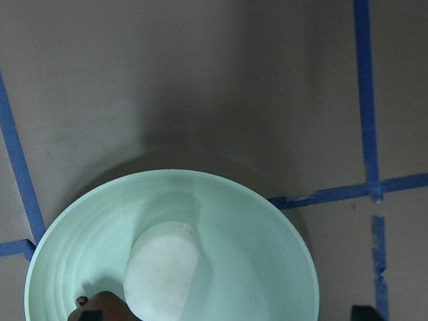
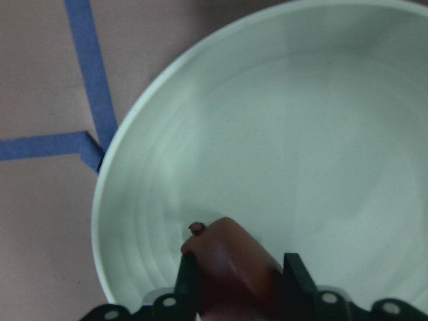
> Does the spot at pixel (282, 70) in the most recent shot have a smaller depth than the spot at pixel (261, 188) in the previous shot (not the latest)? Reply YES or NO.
YES
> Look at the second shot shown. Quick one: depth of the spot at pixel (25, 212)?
0.154 m
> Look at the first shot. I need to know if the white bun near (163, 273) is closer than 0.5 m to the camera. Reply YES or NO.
YES
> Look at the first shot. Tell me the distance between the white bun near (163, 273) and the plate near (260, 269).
0.080 m
